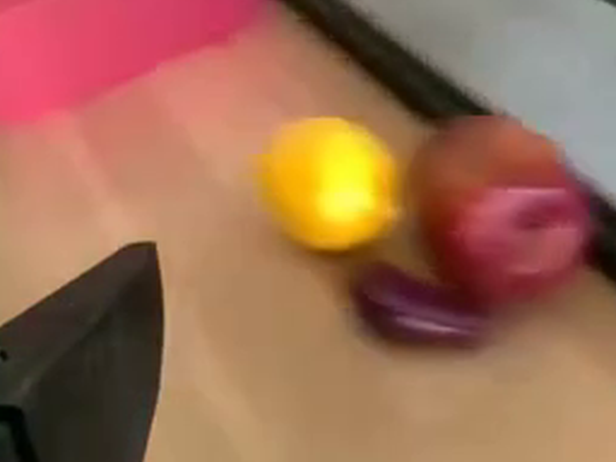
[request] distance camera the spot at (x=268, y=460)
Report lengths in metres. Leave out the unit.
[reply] 0.284
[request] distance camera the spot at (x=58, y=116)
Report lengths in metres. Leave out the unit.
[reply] 0.424
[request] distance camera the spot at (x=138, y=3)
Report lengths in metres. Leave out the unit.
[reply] 0.410
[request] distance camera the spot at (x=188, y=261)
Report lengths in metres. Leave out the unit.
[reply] 0.347
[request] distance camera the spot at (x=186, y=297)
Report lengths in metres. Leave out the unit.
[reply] 0.334
